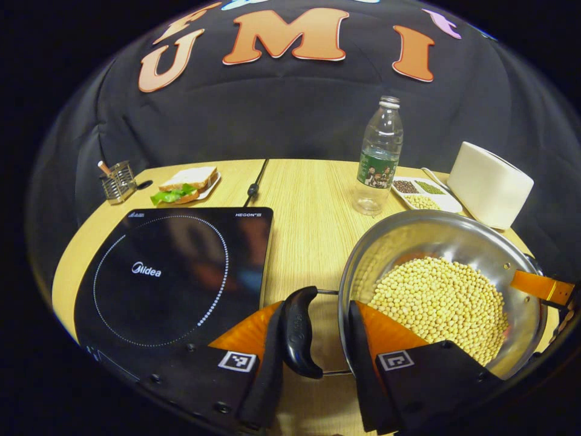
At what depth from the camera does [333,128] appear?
48.5 cm

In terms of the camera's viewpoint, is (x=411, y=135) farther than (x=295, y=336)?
Yes

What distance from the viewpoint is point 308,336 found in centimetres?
9.3

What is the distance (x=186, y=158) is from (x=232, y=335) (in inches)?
27.34

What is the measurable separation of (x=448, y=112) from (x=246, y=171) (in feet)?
2.056

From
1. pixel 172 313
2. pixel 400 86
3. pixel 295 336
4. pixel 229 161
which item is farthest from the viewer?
pixel 229 161

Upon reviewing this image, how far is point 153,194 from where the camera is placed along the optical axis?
1.356 feet

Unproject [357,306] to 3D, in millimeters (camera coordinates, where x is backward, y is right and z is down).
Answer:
(-118, 46, 71)

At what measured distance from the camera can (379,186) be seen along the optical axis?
277mm

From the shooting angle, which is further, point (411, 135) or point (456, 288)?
point (411, 135)

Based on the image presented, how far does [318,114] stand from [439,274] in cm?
51.0

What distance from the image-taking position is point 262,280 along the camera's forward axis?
166 mm

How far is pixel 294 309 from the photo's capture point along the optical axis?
0.113 metres

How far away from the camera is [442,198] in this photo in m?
0.333

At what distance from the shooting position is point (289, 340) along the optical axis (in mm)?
87

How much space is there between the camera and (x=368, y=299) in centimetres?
17.6

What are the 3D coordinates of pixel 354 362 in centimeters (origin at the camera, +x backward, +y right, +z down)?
(-6.4, 2.8, 7.9)

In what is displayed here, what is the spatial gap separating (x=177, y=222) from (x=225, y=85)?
49.2 cm

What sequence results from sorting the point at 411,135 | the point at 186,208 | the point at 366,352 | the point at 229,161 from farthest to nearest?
1. the point at 229,161
2. the point at 411,135
3. the point at 186,208
4. the point at 366,352

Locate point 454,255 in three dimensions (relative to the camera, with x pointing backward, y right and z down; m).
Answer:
(-0.193, 0.227, 0.060)

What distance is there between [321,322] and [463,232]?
0.738 ft

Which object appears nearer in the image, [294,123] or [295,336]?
[295,336]

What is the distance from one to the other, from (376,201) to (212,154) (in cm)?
54.3
